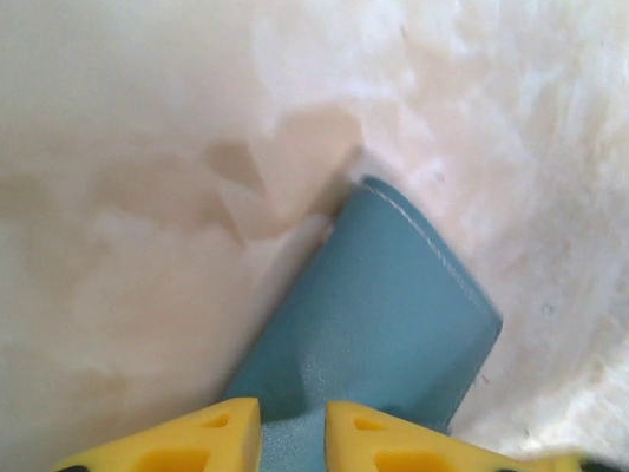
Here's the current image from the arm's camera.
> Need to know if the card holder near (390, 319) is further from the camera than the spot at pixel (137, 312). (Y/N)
Y
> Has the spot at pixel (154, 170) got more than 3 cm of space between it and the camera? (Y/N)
Y
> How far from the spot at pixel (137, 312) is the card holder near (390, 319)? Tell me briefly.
I'd say 6.7 cm.
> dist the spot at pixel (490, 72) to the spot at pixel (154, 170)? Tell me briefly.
That's roughly 10.2 cm.
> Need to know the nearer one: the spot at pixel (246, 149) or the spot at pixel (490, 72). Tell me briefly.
Should be the spot at pixel (246, 149).
